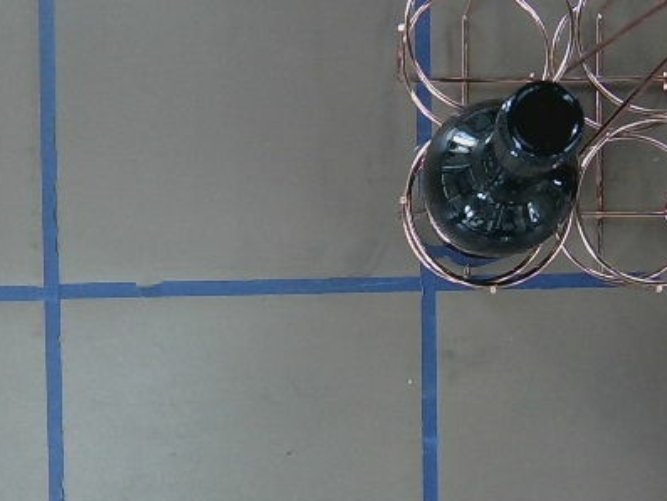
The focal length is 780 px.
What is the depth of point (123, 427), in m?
0.507
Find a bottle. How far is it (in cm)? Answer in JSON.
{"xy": [526, 140], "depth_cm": 25.4}
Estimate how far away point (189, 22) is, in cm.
50.0
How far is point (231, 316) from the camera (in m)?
0.506
